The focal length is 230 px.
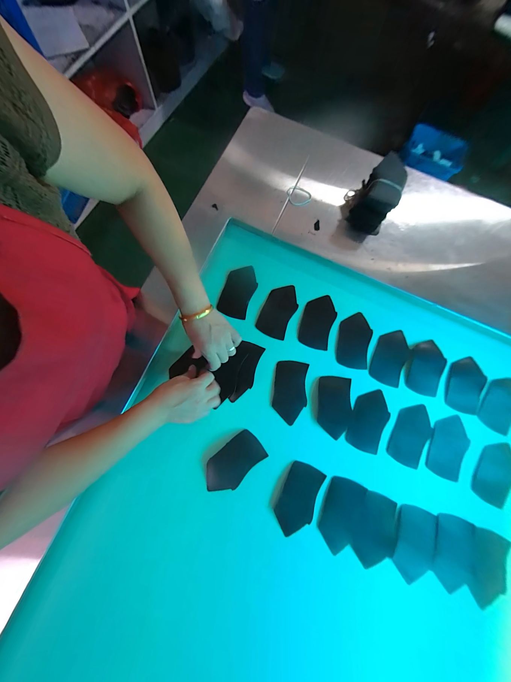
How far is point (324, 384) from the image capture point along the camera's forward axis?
1.672ft

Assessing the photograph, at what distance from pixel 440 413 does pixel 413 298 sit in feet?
0.865

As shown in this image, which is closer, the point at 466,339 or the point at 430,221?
the point at 466,339

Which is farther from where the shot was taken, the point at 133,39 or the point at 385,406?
the point at 133,39

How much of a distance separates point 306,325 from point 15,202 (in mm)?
477

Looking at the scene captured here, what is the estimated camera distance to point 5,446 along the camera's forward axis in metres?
0.175

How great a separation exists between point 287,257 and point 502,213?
1875 mm

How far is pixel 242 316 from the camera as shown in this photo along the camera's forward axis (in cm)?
53.3

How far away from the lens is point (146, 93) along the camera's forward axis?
144.3 centimetres

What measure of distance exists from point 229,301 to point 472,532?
2.414 ft

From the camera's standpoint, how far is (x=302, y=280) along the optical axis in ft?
1.817

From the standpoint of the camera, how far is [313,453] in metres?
0.476

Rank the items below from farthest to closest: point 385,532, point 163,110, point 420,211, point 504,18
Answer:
point 420,211 → point 163,110 → point 504,18 → point 385,532

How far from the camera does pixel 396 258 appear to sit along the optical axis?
1.808 ft

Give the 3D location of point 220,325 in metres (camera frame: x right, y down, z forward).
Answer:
(-0.066, -0.029, 0.433)

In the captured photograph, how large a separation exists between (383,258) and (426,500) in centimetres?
52.6

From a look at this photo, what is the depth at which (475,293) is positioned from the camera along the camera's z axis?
535mm

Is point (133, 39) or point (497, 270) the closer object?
point (497, 270)

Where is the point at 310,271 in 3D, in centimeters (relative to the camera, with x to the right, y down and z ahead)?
(13.3, -16.8, 55.6)

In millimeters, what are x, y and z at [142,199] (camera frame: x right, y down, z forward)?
(-151, -189, 308)

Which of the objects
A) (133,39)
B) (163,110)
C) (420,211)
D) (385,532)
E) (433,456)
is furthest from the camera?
(420,211)

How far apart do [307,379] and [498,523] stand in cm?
46.8

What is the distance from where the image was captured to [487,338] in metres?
0.528
